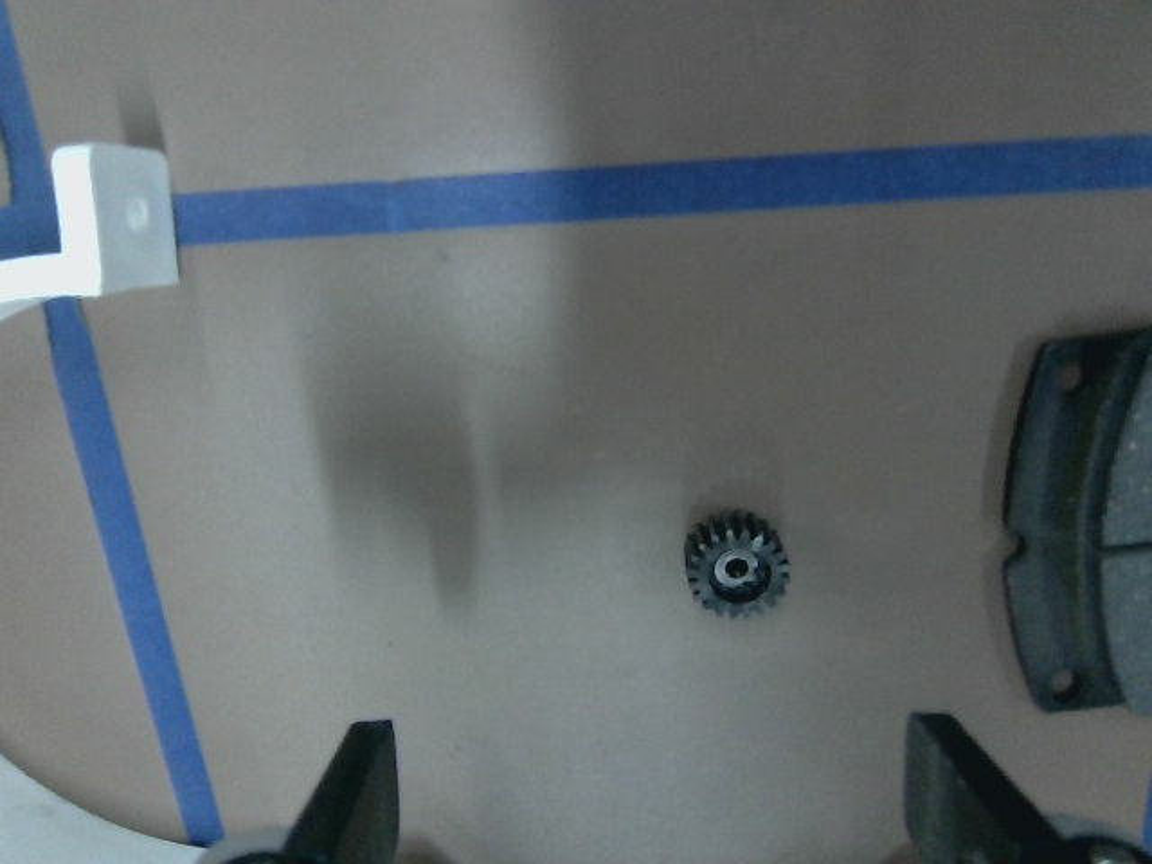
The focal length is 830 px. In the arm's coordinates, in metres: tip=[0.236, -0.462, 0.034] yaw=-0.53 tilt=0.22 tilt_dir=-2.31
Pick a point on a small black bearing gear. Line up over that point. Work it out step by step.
Small black bearing gear: at (733, 553)
Spot straight below the gripper: (641, 637)
Offset right in the image ~ 0.019 m
Offset up in the image ~ 0.024 m
Image right, in the arm's axes = (cos(yaw), sin(yaw)) = (cos(-0.53), sin(-0.53)) = (0.863, -0.506)
Image up, in the arm's axes = (-sin(yaw), cos(yaw)) = (0.506, 0.863)
Move = offset right * image right + offset up * image up = 0.019 * (0.863, -0.506) + 0.024 * (0.506, 0.863) = (0.029, 0.011) m
New position = tip + move = (0.236, -0.462) + (0.029, 0.011) = (0.265, -0.451) m
Length of the move = sqrt(0.029**2 + 0.011**2) = 0.031 m
Lined up already (within 0.02 m)? 0.031 >= 0.02, so no
